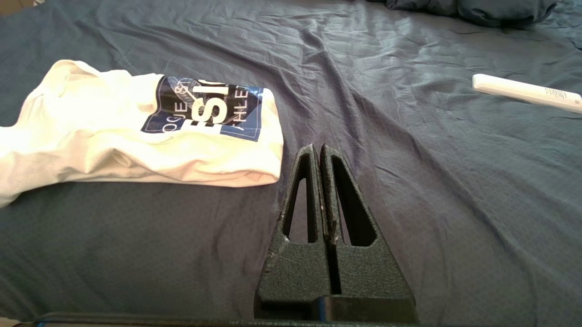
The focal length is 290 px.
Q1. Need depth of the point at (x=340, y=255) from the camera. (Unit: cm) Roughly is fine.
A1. Approx. 8 centimeters

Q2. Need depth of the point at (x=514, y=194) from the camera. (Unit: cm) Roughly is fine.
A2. Approx. 35 centimeters

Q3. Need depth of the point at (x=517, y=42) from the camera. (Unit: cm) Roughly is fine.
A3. Approx. 77 centimeters

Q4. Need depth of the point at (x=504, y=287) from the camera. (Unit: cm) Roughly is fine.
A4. Approx. 29 centimeters

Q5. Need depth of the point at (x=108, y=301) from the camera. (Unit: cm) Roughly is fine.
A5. Approx. 33 centimeters

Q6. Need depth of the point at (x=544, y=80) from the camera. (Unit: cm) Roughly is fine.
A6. Approx. 60 centimeters

